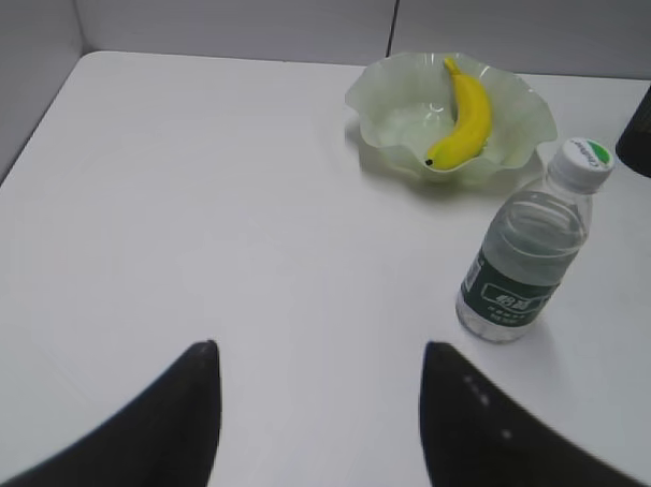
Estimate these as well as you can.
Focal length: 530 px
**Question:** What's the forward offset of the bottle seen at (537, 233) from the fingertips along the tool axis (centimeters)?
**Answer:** 21.6 centimeters

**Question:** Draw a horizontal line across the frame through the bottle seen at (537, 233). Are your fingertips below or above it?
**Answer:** below

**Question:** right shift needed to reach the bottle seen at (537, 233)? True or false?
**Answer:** true

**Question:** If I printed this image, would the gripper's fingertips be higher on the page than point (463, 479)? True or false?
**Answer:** true

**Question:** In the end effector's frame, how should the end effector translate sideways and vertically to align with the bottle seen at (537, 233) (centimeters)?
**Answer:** right 14.1 centimeters, down 4.2 centimeters

